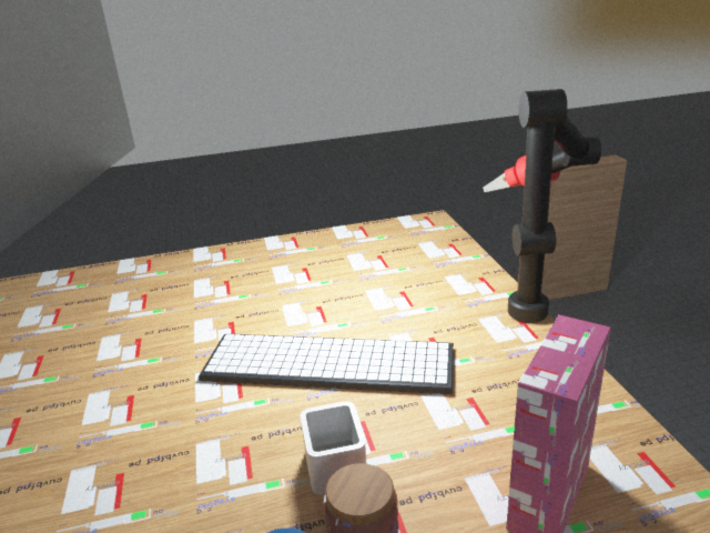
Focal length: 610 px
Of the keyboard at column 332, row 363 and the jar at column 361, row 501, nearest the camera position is the jar.
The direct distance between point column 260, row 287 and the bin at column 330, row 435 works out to 52.2 cm.
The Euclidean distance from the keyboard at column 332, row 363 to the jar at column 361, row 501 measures 38.0 cm.
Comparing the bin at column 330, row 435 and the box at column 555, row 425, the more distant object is the bin.
